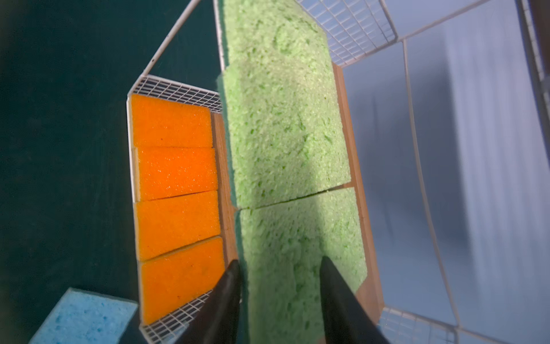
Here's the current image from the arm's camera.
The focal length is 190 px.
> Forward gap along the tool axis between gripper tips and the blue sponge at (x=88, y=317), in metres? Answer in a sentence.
The approach depth from the fingertips to the blue sponge at (x=88, y=317) is about 0.061 m.
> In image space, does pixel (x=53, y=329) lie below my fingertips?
Yes.
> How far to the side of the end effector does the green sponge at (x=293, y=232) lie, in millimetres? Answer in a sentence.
To be in line with the green sponge at (x=293, y=232), the fingertips should slide 11 mm to the right.
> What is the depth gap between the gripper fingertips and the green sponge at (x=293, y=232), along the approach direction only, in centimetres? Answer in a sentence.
The fingertips would come level with the green sponge at (x=293, y=232) after a forward move of 1.5 cm.
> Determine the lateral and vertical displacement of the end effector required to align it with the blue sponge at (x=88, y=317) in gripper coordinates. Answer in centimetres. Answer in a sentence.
Aligning the claw with the blue sponge at (x=88, y=317) in the gripper frame takes 21.1 cm to the left and 16.2 cm down.
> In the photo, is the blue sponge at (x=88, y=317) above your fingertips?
No.
